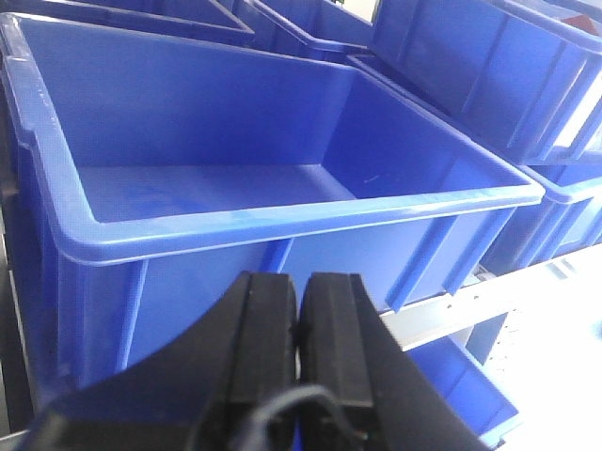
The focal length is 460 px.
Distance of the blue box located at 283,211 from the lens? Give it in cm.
31.1
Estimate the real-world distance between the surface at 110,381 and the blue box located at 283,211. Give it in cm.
24.6
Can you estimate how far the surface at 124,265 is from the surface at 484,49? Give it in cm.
58.9
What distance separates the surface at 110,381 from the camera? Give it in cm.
6.7
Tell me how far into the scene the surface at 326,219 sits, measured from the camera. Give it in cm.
32.5
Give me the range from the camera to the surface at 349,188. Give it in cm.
71.0
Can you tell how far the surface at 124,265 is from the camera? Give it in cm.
25.7
